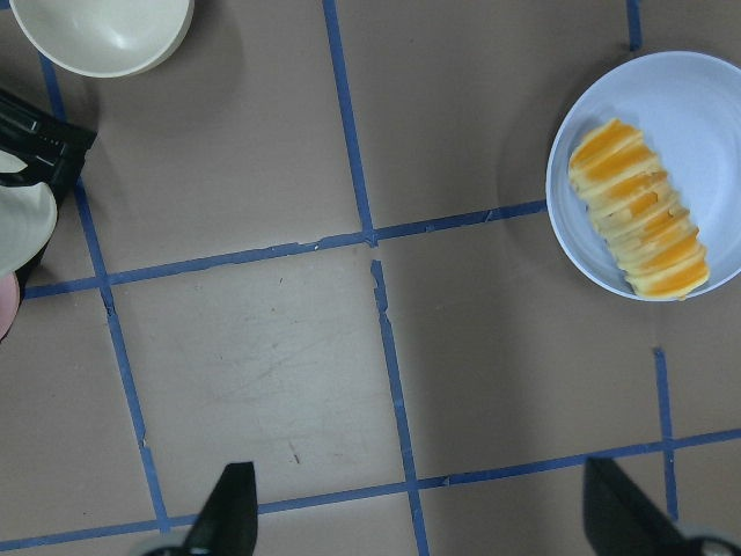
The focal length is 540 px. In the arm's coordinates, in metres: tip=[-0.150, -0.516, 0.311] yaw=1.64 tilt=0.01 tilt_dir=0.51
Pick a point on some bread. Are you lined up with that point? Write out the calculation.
Bread: at (638, 209)
Spot straight below the gripper: (389, 301)
Offset right in the picture ≈ 0.194 m
Offset up in the picture ≈ 0.077 m
Picture right, in the arm's axes = (cos(yaw), sin(yaw)) = (cos(1.64), sin(1.64)) = (-0.069, 0.998)
Picture up, in the arm's axes = (-sin(yaw), cos(yaw)) = (-0.998, -0.069)
Move = offset right × picture right + offset up × picture up = 0.194 × (-0.069, 0.998) + 0.077 × (-0.998, -0.069) = (-0.090, 0.188) m
New position = tip + move = (-0.150, -0.516) + (-0.090, 0.188) = (-0.240, -0.328) m
Length of the move = √((-0.090)² + 0.188²) = 0.208 m
Lined up (within 0.02 m)? 0.208 ≥ 0.02, so no
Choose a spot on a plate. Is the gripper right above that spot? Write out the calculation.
Plate: at (712, 109)
Spot straight below the gripper: (389, 301)
Offset right in the picture ≈ 0.273 m
Offset up in the picture ≈ 0.158 m
Picture right, in the arm's axes = (cos(yaw), sin(yaw)) = (cos(1.64), sin(1.64)) = (-0.069, 0.998)
Picture up, in the arm's axes = (-sin(yaw), cos(yaw)) = (-0.998, -0.069)
Move = offset right × picture right + offset up × picture up = 0.273 × (-0.069, 0.998) + 0.158 × (-0.998, -0.069) = (-0.177, 0.262) m
New position = tip + move = (-0.150, -0.516) + (-0.177, 0.262) = (-0.327, -0.254) m
Length of the move = √((-0.177)² + 0.262²) = 0.316 m
Lined up (within 0.02 m)? 0.316 ≥ 0.02, so no
